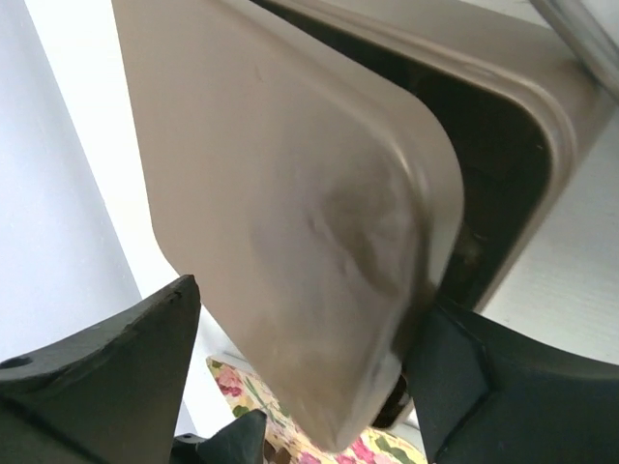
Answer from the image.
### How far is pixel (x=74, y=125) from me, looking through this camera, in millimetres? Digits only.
467

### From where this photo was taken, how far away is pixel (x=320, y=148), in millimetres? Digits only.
102

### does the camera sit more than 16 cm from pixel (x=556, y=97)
No

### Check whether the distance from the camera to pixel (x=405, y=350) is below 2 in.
No

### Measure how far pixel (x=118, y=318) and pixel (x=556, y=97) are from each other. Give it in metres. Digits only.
0.125

